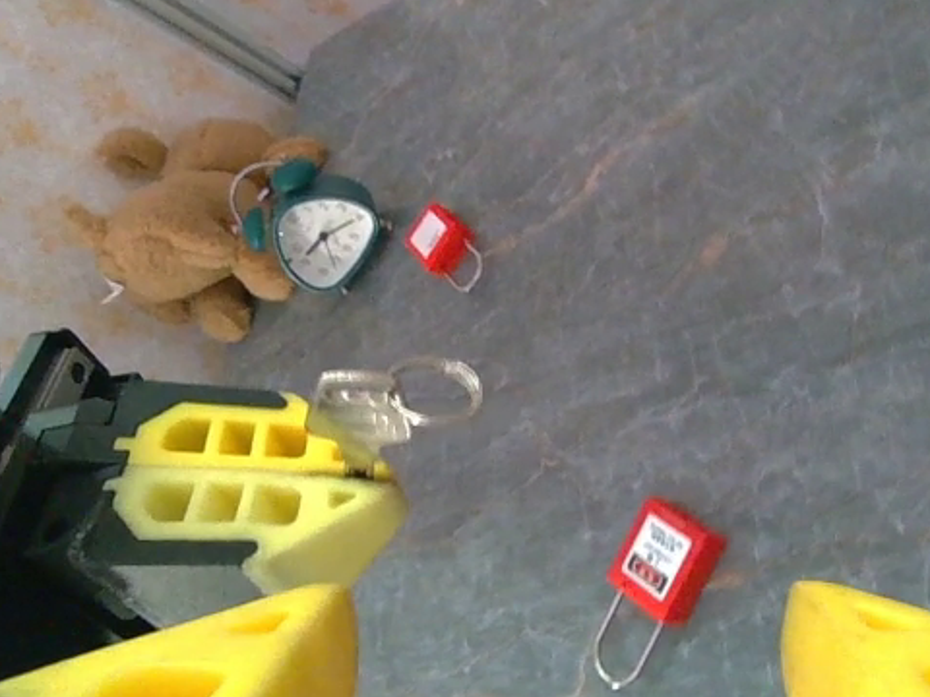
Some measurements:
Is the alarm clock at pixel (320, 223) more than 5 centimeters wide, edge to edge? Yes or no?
yes
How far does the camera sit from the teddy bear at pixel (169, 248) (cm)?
about 63.3 centimeters
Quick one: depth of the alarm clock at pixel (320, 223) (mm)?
about 587 millimeters
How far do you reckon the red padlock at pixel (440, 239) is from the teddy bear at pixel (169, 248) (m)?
about 0.265 meters
